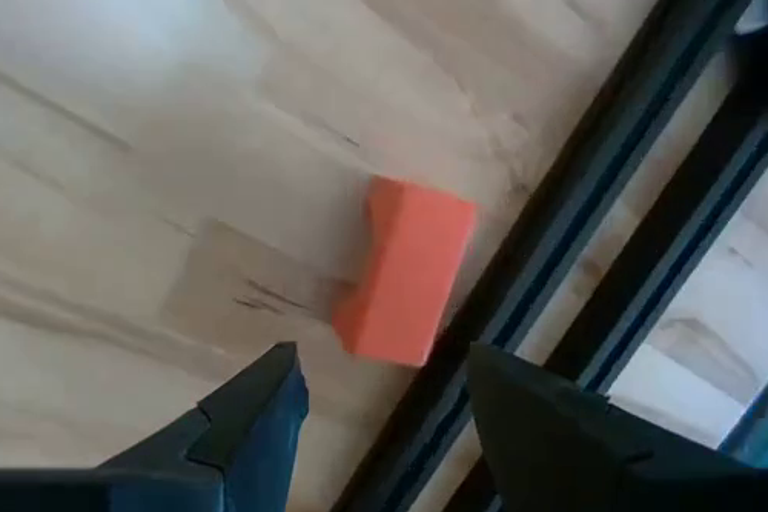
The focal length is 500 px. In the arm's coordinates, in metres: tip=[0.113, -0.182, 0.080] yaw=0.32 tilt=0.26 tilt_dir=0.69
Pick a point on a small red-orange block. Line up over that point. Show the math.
Small red-orange block: pixel (403, 271)
Going straight down, the gripper lands at: (318, 266)
Gap right in the image ≈ 0.024 m
Gap up in the image ≈ 0.004 m
Image right, in the arm's axes = (cos(yaw), sin(yaw)) = (cos(0.32), sin(0.32)) = (0.949, 0.315)
Image up, in the arm's axes = (-sin(yaw), cos(yaw)) = (-0.315, 0.949)
Move = gap right * image right + gap up * image up = 0.024 * (0.949, 0.315) + 0.004 * (-0.315, 0.949) = (0.022, 0.011) m
Goal = tip + move = (0.113, -0.182) + (0.022, 0.011) = (0.135, -0.171) m
Distance to move = sqrt(0.022^2 + 0.011^2) = 0.025 m
Already lined up (within 0.02 m)? 0.025 >= 0.02, so no
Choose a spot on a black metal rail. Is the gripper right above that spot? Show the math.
Black metal rail: pixel (529, 274)
Going straight down, the gripper lands at: (318, 266)
Gap right in the image ≈ 0.082 m
Gap up in the image ≈ -0.004 m
Image right, in the arm's axes = (cos(yaw), sin(yaw)) = (cos(0.32), sin(0.32)) = (0.949, 0.315)
Image up, in the arm's axes = (-sin(yaw), cos(yaw)) = (-0.315, 0.949)
Move = gap right * image right + gap up * image up = 0.082 * (0.949, 0.315) + (-0.004) * (-0.315, 0.949) = (0.079, 0.022) m
Goal = tip + move = (0.113, -0.182) + (0.079, 0.022) = (0.192, -0.160) m
Distance to move = sqrt(0.079^2 + 0.022^2) = 0.082 m
Lined up (within 0.02 m)? 0.082 >= 0.02, so no
